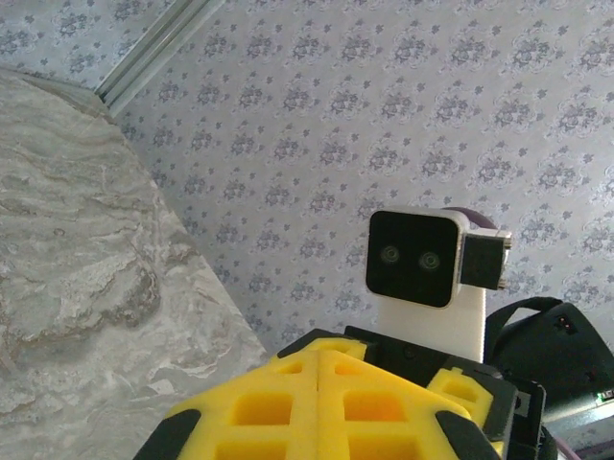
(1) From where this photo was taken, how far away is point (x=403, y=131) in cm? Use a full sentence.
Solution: The depth of point (x=403, y=131) is 61.8 centimetres.
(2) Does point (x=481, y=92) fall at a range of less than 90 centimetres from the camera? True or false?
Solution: true
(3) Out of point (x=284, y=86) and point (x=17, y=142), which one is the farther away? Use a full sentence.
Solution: Of the two, point (x=284, y=86) and point (x=17, y=142), the farther is point (x=284, y=86).
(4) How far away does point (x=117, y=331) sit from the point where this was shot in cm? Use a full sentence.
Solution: The range from the camera to point (x=117, y=331) is 46.1 centimetres.
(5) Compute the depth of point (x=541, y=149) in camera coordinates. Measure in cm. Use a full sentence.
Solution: The estimated depth of point (x=541, y=149) from the camera is 56.6 centimetres.
